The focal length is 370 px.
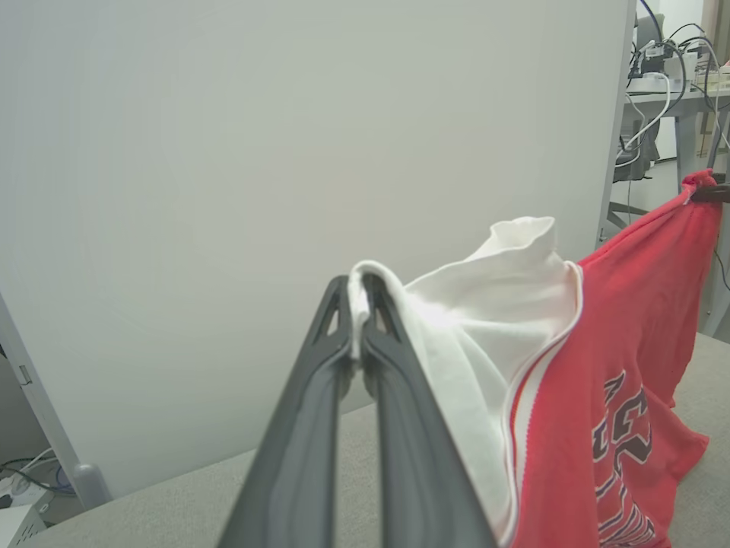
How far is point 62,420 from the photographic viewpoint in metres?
0.580

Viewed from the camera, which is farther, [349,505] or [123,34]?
[123,34]

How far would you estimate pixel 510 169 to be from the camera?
2.523 feet

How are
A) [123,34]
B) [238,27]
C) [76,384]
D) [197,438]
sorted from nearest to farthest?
[123,34], [238,27], [76,384], [197,438]

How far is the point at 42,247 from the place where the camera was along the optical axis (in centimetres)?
48.6

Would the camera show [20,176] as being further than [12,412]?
No

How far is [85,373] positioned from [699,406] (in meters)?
0.888

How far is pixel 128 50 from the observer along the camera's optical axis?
453 millimetres

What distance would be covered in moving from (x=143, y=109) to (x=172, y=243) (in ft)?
0.637

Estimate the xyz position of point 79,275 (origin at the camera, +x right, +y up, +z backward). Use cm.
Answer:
(-42.1, -0.2, -51.6)

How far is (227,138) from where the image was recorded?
0.540 metres

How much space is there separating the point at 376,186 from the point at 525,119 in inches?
13.49

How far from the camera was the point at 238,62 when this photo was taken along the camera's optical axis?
20.13 inches

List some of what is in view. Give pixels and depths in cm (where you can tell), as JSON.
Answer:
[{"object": "pale partition wall", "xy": [234, 189], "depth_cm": 56.7}, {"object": "white sleeve", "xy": [462, 335]}]

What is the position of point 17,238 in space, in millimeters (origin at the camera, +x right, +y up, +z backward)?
(-482, 48, -471)

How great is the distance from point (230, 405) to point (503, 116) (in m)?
0.756

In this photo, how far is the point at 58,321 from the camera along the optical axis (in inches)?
20.68

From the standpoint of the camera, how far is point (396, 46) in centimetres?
59.6
